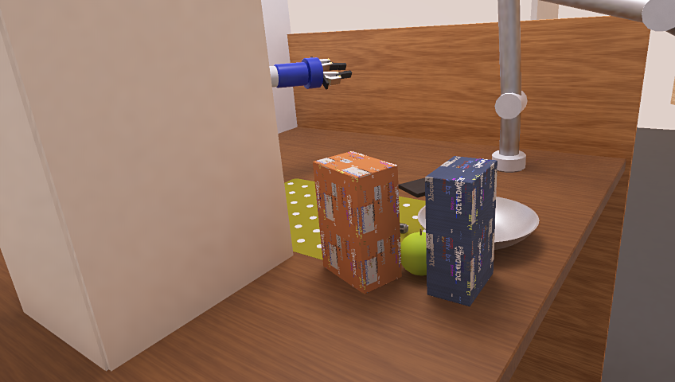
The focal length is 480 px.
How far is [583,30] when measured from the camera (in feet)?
3.473

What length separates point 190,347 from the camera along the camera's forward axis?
58.0cm

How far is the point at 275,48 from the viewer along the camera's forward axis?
154.0 centimetres

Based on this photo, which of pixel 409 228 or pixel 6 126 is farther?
pixel 409 228

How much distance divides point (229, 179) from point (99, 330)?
239 mm

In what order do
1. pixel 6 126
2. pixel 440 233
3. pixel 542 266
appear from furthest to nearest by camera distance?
pixel 542 266 → pixel 440 233 → pixel 6 126

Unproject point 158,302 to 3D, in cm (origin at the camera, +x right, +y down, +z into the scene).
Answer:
(-22.0, 13.7, 58.8)

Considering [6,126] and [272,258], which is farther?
[272,258]

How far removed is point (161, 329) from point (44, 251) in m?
0.162

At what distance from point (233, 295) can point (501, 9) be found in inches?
30.11

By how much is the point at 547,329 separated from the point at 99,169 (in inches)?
49.72

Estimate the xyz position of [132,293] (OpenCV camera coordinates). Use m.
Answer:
(-0.239, 0.119, 0.558)

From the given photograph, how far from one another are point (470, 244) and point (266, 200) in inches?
11.87

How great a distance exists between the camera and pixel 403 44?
1332mm

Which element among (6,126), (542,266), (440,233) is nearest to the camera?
(6,126)

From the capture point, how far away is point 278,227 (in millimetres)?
742

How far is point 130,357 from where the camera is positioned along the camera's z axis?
568mm

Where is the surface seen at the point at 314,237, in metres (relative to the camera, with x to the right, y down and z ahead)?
(-0.040, 0.081, 0.836)

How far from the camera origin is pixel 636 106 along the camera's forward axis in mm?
1045

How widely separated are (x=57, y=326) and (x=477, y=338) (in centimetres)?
52.1

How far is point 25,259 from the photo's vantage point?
599 millimetres

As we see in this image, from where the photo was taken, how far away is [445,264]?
610 millimetres
